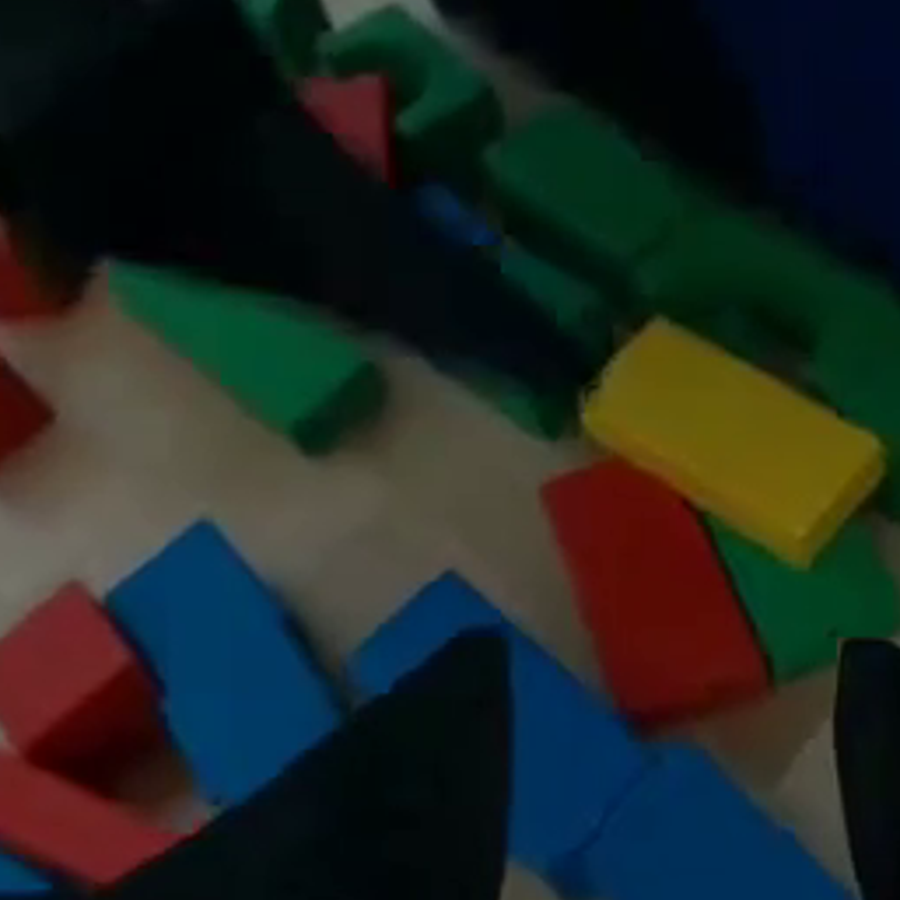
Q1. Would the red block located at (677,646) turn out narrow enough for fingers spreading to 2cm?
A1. no

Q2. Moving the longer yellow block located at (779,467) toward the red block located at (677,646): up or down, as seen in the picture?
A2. down

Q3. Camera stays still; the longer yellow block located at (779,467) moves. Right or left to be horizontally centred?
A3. left

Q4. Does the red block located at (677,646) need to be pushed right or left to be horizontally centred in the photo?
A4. left

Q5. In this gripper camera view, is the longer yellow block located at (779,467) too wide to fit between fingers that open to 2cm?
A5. yes

